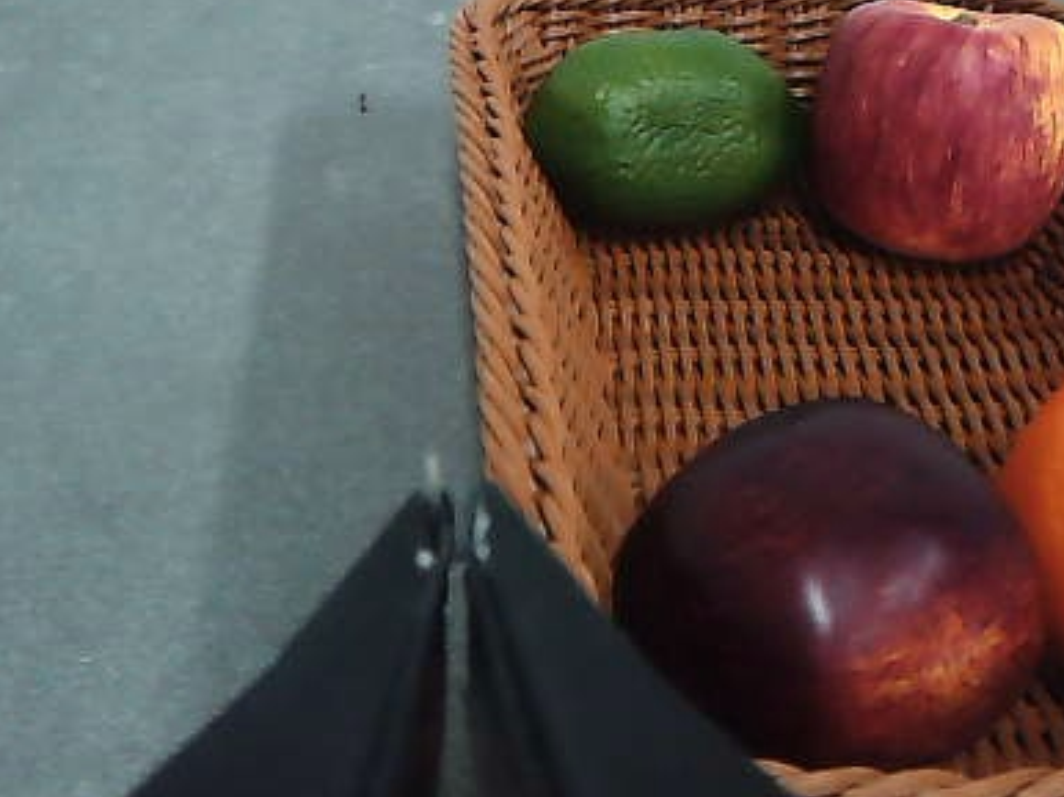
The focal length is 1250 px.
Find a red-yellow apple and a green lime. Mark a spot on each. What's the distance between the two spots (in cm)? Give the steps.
Red-yellow apple: at (952, 122), depth ≈ 32.6 cm
Green lime: at (662, 122), depth ≈ 34.6 cm
Offset across the image ≈ 7.2 cm
Depth offset = 34.6 − 32.6 = 2.0 cm
Distance = √(offset across the image² + depth offset²) = √(7.2² + 2.0²) = 7.5 cm
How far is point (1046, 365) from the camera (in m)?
0.326
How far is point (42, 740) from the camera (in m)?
0.241
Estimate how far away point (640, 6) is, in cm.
40.2
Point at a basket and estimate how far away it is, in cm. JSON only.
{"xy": [762, 335], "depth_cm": 33.6}
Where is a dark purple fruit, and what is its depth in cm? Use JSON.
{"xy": [833, 577], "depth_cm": 19.2}
